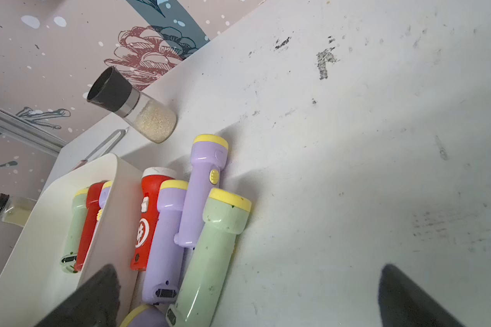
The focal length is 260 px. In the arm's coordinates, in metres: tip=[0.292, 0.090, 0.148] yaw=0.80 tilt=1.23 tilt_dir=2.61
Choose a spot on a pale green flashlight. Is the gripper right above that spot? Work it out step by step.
Pale green flashlight: pixel (190, 313)
Where the gripper would land: (359, 319)
Gap right in the image ≈ -0.131 m
Gap up in the image ≈ 0.008 m
Image right, in the arm's axes = (cos(yaw), sin(yaw)) = (cos(0.80), sin(0.80)) = (0.697, 0.717)
Image up, in the arm's axes = (-sin(yaw), cos(yaw)) = (-0.717, 0.697)
Move = gap right × image right + gap up × image up = -0.131 × (0.697, 0.717) + 0.008 × (-0.717, 0.697) = (-0.097, -0.088) m
New position = tip + move = (0.292, 0.090) + (-0.097, -0.088) = (0.195, 0.002) m
Distance to move = √((-0.097)² + (-0.088)²) = 0.131 m
Lined up (within 0.02 m)? 0.131 ≥ 0.02, so no
